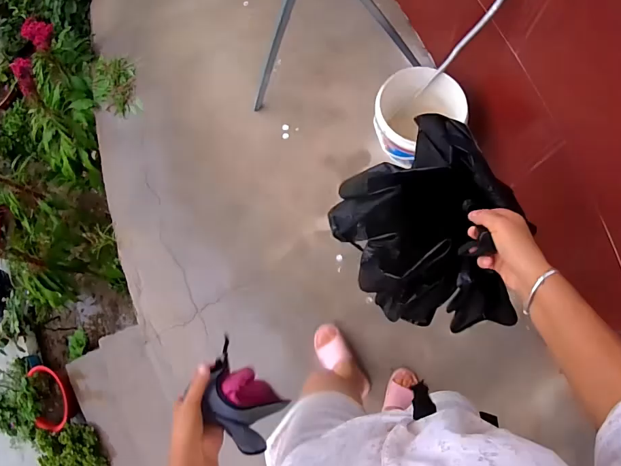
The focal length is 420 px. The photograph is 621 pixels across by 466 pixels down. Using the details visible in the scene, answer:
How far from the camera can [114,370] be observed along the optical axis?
1529 millimetres

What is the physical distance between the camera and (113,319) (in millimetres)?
2238

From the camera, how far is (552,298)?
382 millimetres

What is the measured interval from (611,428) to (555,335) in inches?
4.74

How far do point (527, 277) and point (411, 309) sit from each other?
0.406 meters

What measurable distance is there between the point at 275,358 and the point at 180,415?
0.875 metres

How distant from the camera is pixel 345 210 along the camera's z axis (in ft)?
2.629

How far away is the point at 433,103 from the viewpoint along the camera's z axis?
48.57 inches

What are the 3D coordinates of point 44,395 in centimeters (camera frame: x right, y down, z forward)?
(-136.4, 74.7, 165.9)

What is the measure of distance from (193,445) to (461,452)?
13.13 inches

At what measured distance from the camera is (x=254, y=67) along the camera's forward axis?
1.576 m

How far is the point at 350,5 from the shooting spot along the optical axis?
157.1cm

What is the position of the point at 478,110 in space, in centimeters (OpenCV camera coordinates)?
(55.6, -42.7, 130.8)

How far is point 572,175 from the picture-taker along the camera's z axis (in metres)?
0.906

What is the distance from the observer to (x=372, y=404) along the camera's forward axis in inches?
47.12

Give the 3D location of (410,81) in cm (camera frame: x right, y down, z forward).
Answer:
(30.0, -48.5, 124.5)
